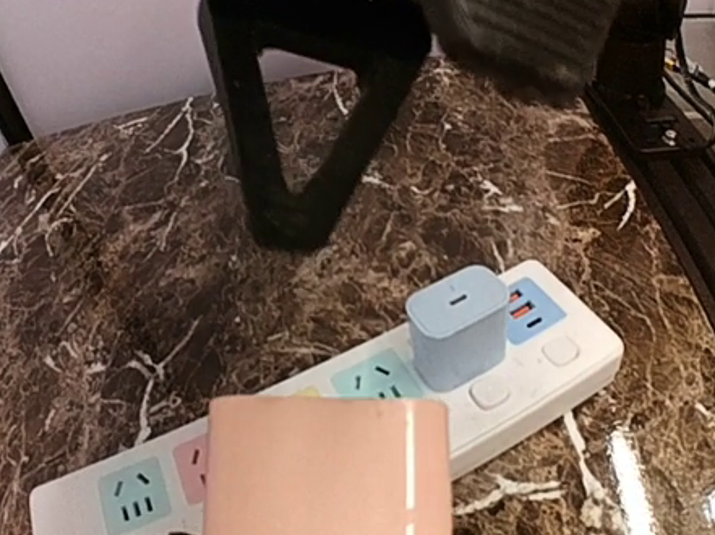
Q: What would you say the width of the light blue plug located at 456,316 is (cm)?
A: 4.3
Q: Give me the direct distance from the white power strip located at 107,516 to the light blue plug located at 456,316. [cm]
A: 18.1
